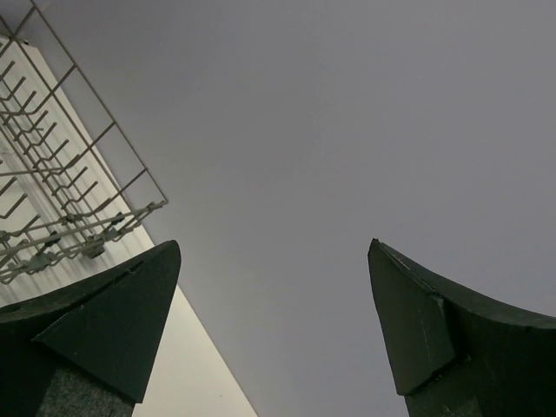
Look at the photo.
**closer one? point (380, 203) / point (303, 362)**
point (380, 203)

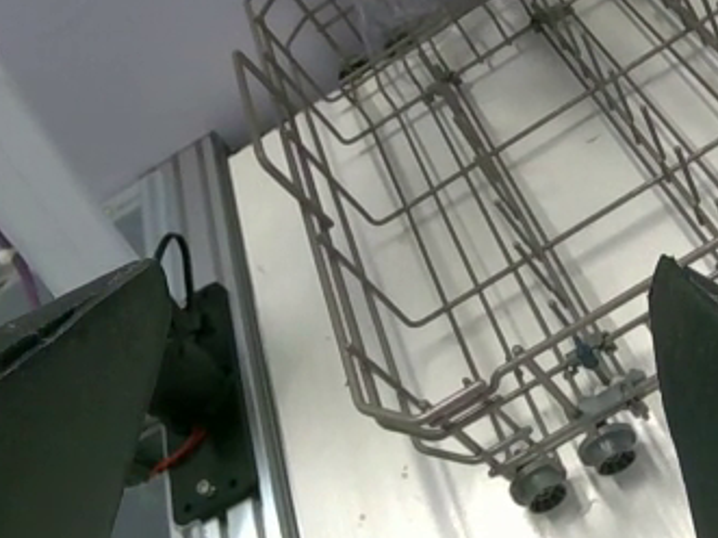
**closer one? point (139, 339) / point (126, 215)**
point (139, 339)

